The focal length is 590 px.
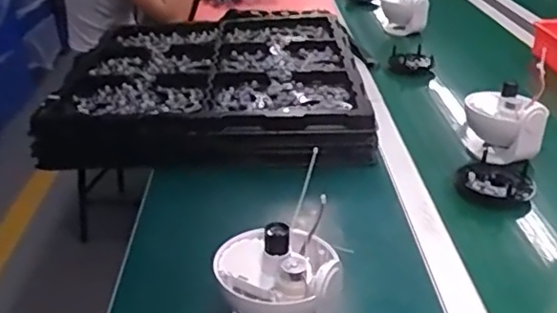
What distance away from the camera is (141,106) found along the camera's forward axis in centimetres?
91.8

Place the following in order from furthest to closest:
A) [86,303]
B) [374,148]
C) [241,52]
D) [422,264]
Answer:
[86,303]
[241,52]
[374,148]
[422,264]

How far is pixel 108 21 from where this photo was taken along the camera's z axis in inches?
63.85

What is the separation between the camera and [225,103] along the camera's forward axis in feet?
3.063

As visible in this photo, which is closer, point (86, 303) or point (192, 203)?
point (192, 203)

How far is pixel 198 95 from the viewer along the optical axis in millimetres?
937

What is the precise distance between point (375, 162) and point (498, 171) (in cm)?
17.2

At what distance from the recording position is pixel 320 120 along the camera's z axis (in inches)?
34.47

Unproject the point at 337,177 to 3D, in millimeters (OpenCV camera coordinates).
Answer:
(83, 29, 827)

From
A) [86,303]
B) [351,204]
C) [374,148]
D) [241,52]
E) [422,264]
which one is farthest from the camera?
[86,303]

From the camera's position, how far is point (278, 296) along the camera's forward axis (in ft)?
1.729

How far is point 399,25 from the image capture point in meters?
1.432

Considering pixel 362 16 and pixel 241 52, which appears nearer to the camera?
pixel 241 52

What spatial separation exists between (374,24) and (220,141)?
126.0cm

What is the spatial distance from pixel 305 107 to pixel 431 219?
0.268 metres

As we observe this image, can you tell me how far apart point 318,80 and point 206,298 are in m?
0.483

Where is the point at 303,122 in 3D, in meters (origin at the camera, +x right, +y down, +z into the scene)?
(0.037, -0.050, 0.874)

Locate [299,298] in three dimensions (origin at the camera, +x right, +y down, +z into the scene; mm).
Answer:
(19, 125, 523)

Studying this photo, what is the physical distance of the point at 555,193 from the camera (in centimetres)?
123.1

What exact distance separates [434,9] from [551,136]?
43.3cm

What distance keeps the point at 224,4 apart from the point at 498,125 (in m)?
1.010

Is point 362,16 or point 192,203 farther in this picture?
point 362,16

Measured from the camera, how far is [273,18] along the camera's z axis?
1277 millimetres
